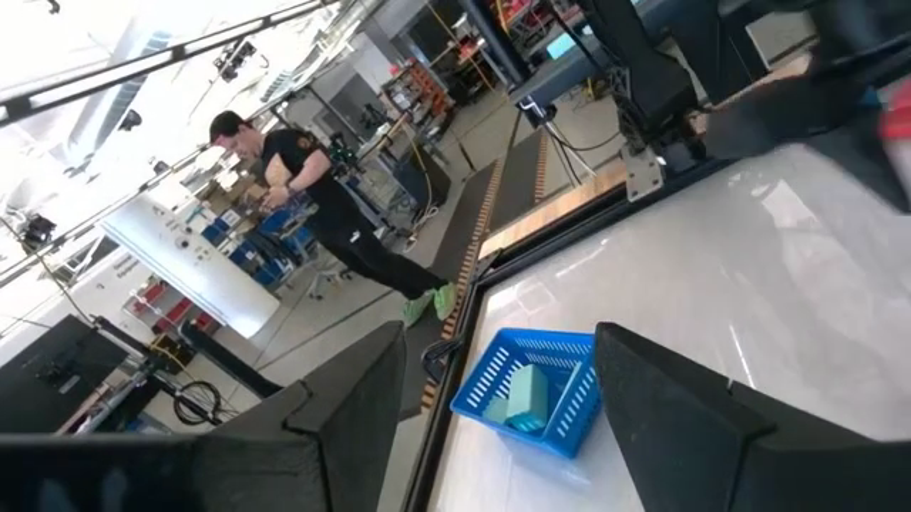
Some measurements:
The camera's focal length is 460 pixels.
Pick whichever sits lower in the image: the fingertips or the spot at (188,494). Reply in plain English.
In the image, the spot at (188,494) appears lower than the fingertips.
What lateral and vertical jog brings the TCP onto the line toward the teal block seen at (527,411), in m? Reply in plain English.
Lining the jaws up with the teal block seen at (527,411) requires a translation of 0.06 metres right and 0.24 metres down.
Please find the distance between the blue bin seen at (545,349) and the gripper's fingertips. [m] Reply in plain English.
Measured at the fingertips, my distance to the blue bin seen at (545,349) is 0.41 metres.
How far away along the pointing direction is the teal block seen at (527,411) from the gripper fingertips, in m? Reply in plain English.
Only counting the approach direction, the teal block seen at (527,411) is forward of the fingertip plane by 0.28 metres.
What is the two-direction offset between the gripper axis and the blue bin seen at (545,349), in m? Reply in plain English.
To line the gripper up with the blue bin seen at (545,349) in its own frame, it should move 0.08 metres right and 0.21 metres down.
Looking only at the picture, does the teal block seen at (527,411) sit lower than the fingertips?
Yes.
